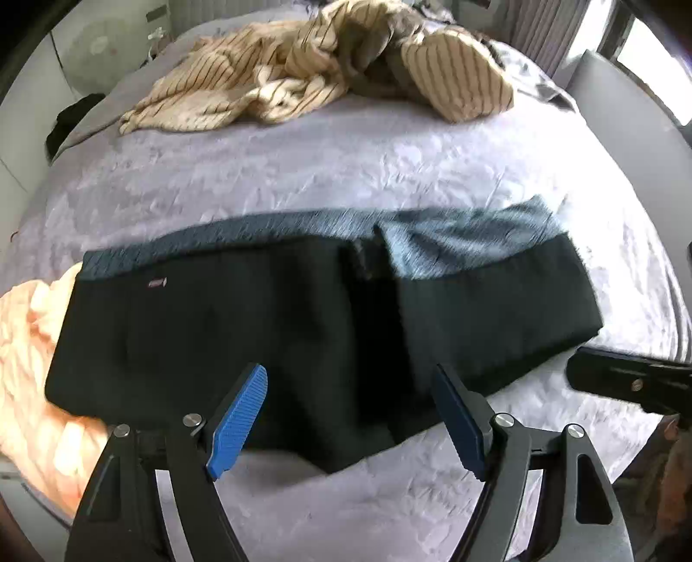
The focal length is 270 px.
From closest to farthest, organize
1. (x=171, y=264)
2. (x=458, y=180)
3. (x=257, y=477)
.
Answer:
(x=257, y=477)
(x=171, y=264)
(x=458, y=180)

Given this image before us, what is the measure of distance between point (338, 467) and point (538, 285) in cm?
24.0

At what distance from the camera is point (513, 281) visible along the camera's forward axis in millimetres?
213

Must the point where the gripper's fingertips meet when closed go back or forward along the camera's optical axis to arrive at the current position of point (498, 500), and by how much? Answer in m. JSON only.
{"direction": "back", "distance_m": 0.088}

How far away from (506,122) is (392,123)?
0.23m

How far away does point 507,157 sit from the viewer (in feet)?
1.01

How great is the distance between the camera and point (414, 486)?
0.566 feet

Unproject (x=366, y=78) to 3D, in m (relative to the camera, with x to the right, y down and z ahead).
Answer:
(0.032, -0.364, 0.340)

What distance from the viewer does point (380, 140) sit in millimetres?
310

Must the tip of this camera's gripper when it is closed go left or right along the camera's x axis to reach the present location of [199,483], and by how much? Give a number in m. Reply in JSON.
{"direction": "left", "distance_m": 0.038}

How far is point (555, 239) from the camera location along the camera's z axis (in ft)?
0.76

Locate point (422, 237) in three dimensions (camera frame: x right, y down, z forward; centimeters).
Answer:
(6.7, -5.2, 22.9)

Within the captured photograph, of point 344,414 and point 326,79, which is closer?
point 344,414

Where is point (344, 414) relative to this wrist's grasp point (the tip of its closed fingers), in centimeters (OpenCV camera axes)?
(-0.2, 5.1, 5.0)

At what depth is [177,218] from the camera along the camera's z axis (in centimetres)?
25.8

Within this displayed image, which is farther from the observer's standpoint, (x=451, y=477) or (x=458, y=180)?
(x=458, y=180)

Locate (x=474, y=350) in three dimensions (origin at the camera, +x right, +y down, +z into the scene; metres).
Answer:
(0.096, 0.042, 0.185)

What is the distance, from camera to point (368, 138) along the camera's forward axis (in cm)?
31.1

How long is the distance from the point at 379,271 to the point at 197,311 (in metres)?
0.16

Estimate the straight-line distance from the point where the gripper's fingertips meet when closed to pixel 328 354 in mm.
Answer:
70

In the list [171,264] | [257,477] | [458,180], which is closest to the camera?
[257,477]

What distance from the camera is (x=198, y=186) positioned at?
272 millimetres

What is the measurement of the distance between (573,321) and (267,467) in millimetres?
315

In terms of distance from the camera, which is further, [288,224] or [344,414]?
[288,224]

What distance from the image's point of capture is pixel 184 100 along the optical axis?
367 mm

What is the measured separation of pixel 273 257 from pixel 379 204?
4.92 inches

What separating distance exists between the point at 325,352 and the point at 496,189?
0.28m
